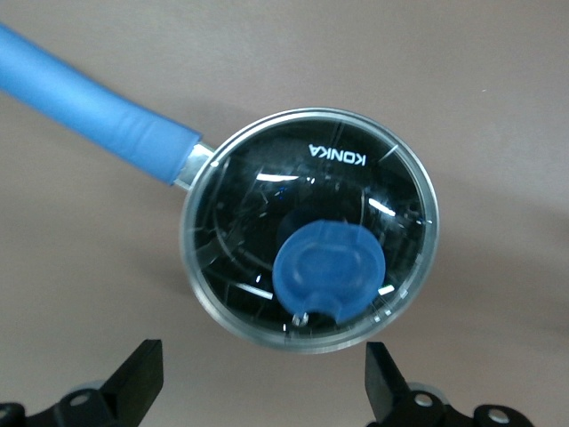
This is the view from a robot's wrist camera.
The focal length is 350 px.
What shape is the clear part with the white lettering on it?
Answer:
Round, like a circle
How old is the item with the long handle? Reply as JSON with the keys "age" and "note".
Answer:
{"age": null, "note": "The photo does not show how old it is, so I can't tell."}
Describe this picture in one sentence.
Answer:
A pan with a long blue handle and a clear lid with a blue knob sits on a plain beige-grey surface, with two black gripper fingers at the bottom of the view.
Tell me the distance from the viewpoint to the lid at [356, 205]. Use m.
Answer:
0.214
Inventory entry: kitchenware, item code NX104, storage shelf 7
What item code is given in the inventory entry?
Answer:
The item code given is NX104.
